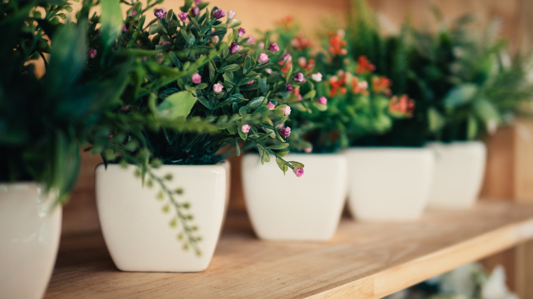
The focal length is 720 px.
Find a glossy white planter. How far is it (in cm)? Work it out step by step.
Position in the image: (152, 224)
Edges: (101, 224), (224, 207)
Apparent size = sqrt((224 - 101)^2 + (224 - 207)^2) = 124 px
True size: about 8.6 cm
Distance = focal length * true size / apparent size = 720 * 8.6 / 124 = 49.9 cm
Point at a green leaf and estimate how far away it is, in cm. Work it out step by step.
Position in the image: (176, 105)
Edges: (157, 113), (196, 97)
Apparent size = sqrt((196 - 157)^2 + (113 - 97)^2) = 42 px
True size: about 2.6 cm
Distance = focal length * true size / apparent size = 720 * 2.6 / 42 = 44.6 cm
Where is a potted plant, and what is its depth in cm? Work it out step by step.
Position in the image: (305, 147)
Edges: (297, 28), (297, 239)
Apparent size = 239 - 28 = 211 px
True size: about 18.0 cm
Distance = focal length * true size / apparent size = 720 * 18.0 / 211 = 61.4 cm
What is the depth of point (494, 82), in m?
0.79
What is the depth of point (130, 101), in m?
0.45
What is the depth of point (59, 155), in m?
0.38
